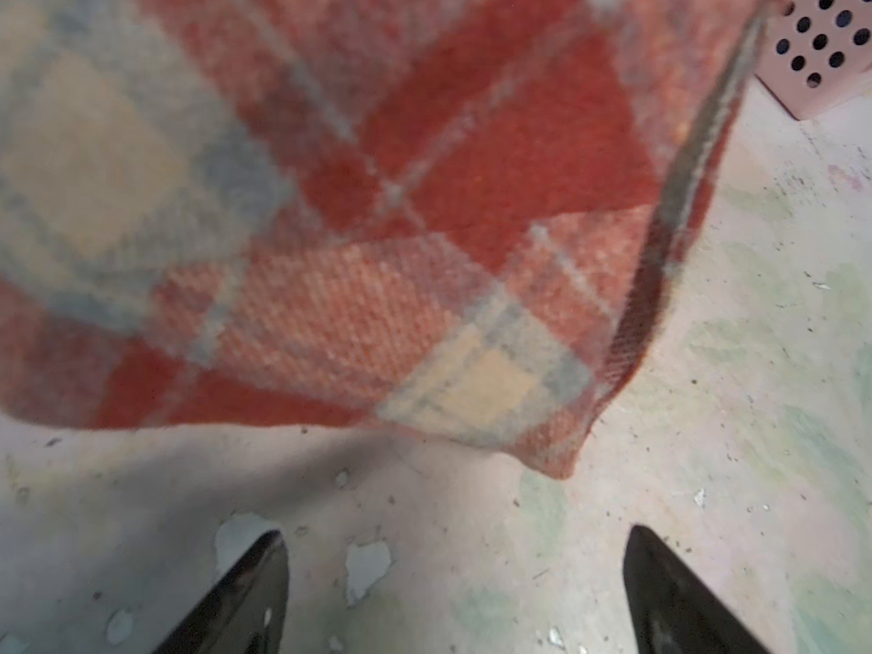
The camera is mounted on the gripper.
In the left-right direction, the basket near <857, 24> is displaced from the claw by 24.4 centimetres to the right.
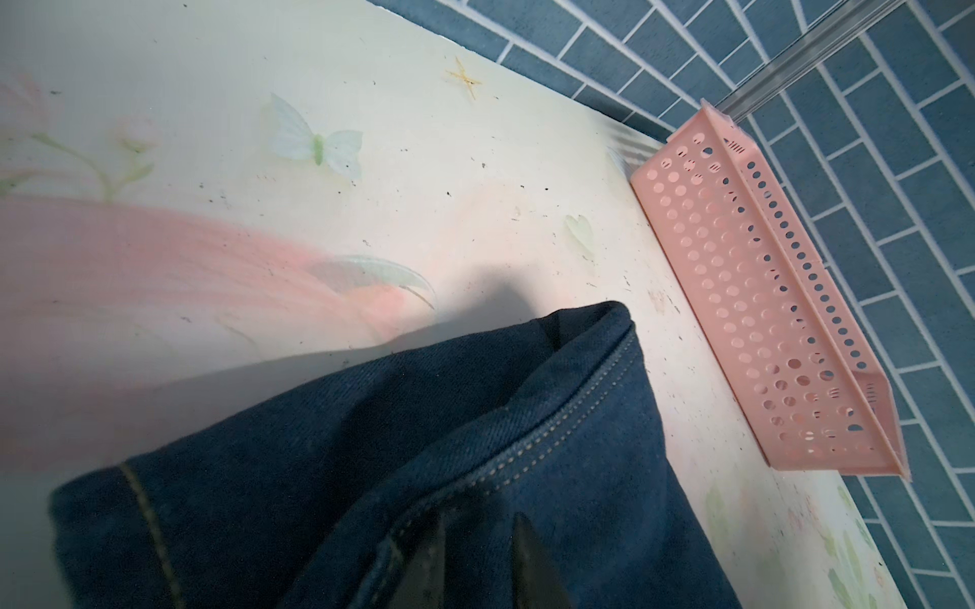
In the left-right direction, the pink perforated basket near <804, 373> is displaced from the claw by 29.0 centimetres to the right.
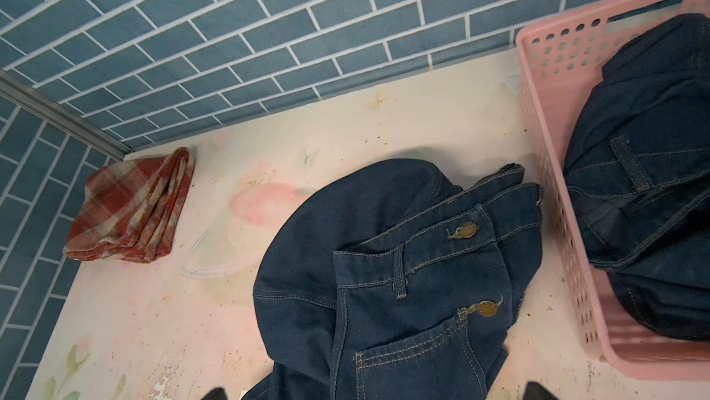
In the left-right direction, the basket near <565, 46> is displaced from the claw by 23.5 centimetres to the right.
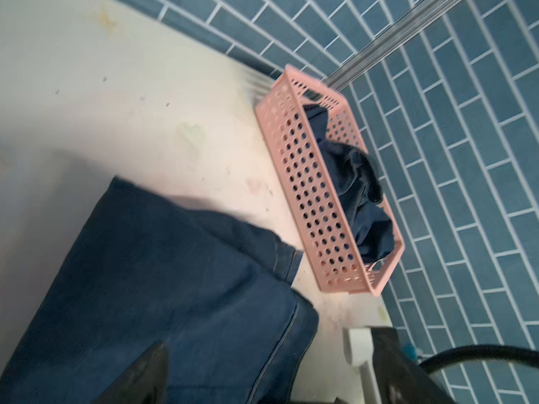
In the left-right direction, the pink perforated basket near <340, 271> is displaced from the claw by 10.9 centimetres to the right.
